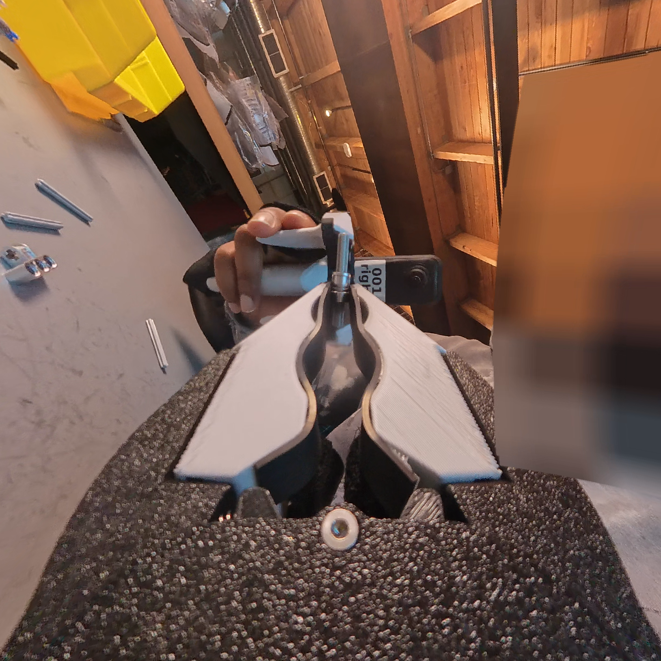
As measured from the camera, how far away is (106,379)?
0.169 m

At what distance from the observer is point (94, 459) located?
138 mm

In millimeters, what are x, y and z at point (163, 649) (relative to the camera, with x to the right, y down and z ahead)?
(-20, 39, 43)

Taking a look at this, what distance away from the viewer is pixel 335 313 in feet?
0.434

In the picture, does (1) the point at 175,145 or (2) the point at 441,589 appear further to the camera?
(1) the point at 175,145

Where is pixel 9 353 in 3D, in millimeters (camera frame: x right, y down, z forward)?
(-117, 8, 126)

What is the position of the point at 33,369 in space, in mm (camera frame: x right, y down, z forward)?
(-114, 14, 133)

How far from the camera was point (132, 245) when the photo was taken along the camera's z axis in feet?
0.944

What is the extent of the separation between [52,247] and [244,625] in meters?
0.212

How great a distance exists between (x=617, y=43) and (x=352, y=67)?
269.1 centimetres

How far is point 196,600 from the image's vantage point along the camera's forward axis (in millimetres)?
46

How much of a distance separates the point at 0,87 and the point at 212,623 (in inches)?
12.69

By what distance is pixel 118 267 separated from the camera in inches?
9.57

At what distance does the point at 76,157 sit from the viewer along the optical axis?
27.1 centimetres

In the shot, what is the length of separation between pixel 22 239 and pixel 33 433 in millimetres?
101

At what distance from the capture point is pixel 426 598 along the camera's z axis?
0.148 ft

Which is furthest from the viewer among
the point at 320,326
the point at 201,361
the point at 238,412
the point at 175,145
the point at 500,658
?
the point at 175,145

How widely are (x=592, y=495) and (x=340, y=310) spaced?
0.249 metres

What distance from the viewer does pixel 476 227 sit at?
14.314ft

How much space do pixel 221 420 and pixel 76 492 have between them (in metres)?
0.089

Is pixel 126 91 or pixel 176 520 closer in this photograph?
pixel 176 520

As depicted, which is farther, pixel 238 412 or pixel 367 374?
pixel 367 374

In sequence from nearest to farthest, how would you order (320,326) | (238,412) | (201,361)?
(238,412) < (320,326) < (201,361)
